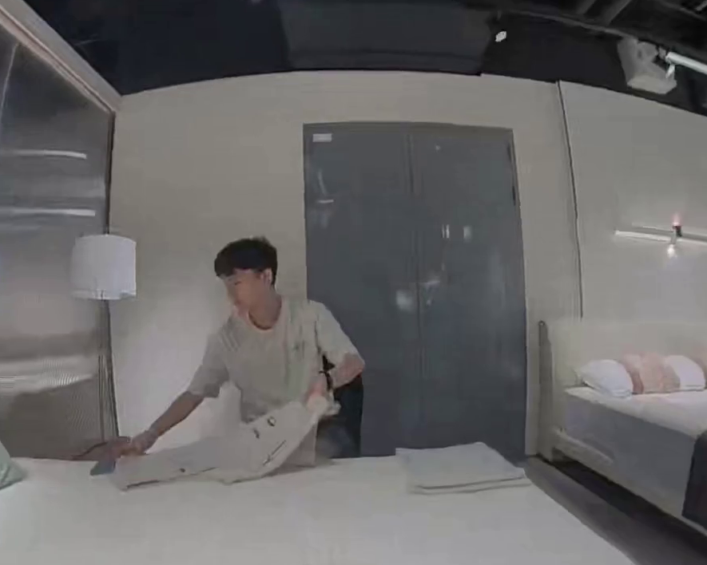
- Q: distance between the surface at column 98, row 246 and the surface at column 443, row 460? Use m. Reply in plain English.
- The estimated distance from the surface at column 443, row 460 to the surface at column 98, row 246 is 1.911 m.
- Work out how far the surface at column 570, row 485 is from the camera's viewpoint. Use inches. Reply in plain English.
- In camera coordinates, the surface at column 570, row 485 has a depth of 87.2 in.
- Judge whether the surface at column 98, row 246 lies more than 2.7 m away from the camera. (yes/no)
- No.
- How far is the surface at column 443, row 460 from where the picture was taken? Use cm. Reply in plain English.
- In this image, the depth of the surface at column 443, row 460 is roughly 115.1 cm.
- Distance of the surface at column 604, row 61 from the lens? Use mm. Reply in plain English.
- The surface at column 604, row 61 is at a depth of 3261 mm.
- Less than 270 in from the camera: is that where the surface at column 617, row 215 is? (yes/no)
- Yes.
